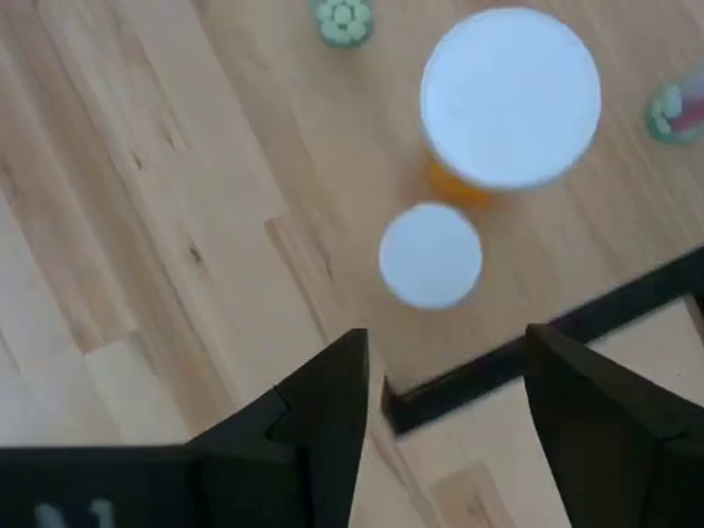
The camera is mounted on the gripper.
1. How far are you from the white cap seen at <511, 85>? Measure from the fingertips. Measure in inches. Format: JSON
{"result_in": 2.5}
